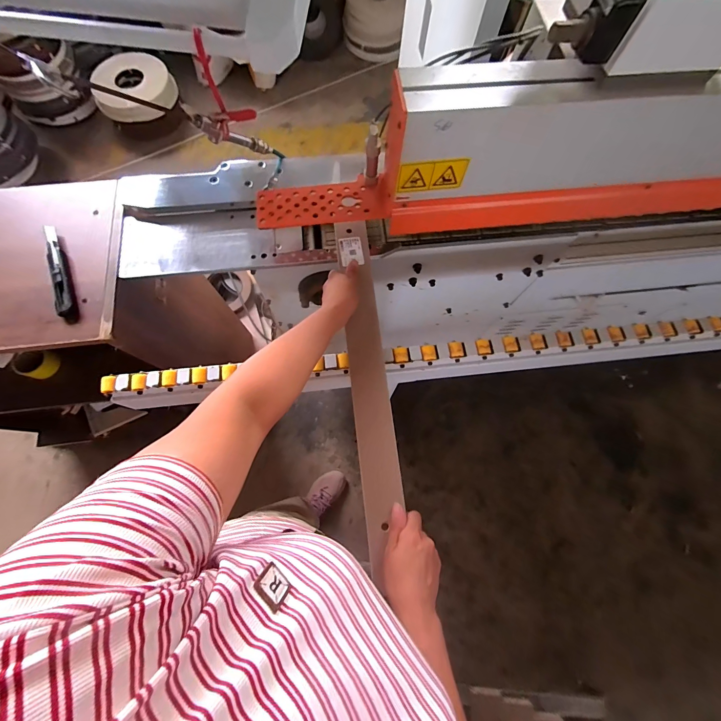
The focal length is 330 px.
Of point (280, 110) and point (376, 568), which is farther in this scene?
point (280, 110)

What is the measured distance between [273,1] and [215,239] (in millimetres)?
360

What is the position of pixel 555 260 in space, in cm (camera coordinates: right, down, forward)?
(47.2, -24.3, 79.2)

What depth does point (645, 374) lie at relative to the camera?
168.9 cm

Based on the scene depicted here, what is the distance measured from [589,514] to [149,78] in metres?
3.291

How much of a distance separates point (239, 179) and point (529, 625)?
5.589ft

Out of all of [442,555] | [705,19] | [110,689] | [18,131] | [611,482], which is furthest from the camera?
[18,131]

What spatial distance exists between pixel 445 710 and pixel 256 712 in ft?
0.589

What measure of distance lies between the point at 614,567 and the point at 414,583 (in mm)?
1537

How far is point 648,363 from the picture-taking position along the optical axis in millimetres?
1664

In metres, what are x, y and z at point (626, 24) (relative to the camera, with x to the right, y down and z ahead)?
(0.305, -0.384, 0.374)

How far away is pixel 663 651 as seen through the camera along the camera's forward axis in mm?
1233

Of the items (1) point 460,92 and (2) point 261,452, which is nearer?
(1) point 460,92

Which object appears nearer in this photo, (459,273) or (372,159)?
(372,159)

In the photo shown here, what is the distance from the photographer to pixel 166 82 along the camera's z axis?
193.4cm

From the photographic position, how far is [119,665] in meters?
0.152

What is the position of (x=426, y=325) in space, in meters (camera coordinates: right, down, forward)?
(0.217, -0.114, 1.071)

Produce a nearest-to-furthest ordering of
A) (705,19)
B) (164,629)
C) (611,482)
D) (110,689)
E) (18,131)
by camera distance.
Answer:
(110,689) < (164,629) < (705,19) < (611,482) < (18,131)

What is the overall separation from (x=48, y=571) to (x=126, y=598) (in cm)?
4.0

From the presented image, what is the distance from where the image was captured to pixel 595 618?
1342 mm

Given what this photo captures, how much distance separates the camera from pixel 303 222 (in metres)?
0.580

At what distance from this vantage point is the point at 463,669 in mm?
1144

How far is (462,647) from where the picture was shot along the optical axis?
3.861 feet
